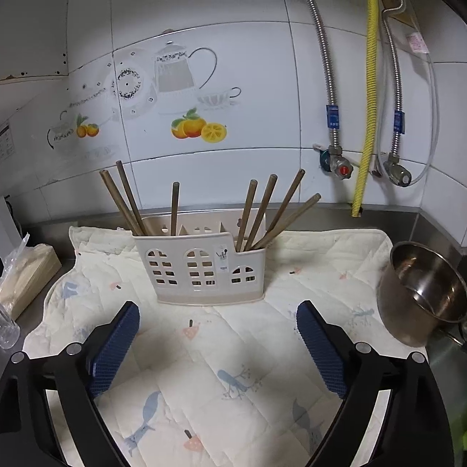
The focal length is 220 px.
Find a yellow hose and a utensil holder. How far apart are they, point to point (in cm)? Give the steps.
Yellow hose: at (363, 166), depth ~ 33.2 cm
Utensil holder: at (195, 266), depth ~ 32.4 cm
Difference in the image plane ~ 35.8 cm
Depth difference = 33.2 - 32.4 = 0.8 cm
Straight-line distance = sqrt(difference in the image plane**2 + depth difference**2) = sqrt(35.8**2 + 0.8**2) = 35.8 cm
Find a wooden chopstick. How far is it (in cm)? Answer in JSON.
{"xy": [255, 224], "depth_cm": 28.2}
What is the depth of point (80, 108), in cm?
34.1
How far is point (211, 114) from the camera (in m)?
0.34
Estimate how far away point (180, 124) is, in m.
0.36
